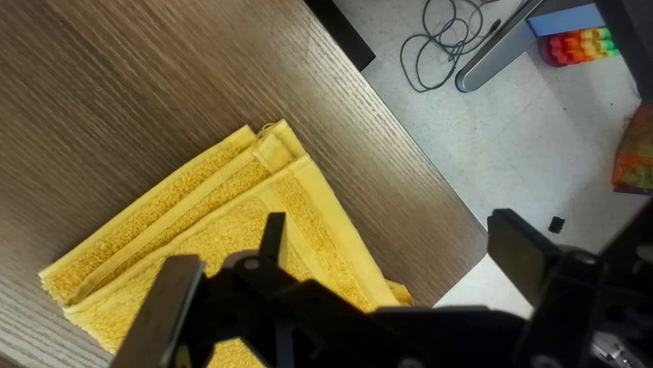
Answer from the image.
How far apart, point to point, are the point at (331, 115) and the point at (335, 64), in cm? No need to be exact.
3 cm.
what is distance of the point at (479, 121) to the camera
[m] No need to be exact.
1.09 m.
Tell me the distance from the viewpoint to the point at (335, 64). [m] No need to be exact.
0.26 m.
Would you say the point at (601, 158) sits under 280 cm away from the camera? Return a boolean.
True
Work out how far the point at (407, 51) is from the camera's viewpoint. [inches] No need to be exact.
40 in.
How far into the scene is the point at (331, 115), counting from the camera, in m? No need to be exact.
0.27 m.
